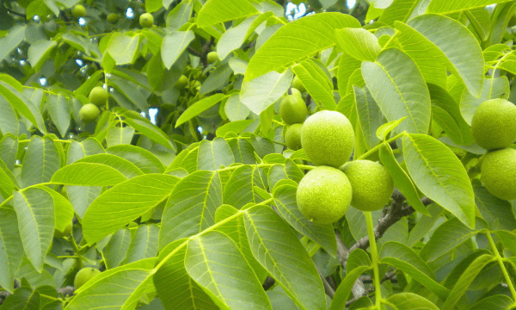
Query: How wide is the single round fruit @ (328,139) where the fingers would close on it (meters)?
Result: 0.04 m
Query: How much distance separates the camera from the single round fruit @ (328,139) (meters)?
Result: 0.53 m
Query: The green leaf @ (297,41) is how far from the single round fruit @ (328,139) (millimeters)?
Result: 101 mm
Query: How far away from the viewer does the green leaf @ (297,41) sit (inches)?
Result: 23 in
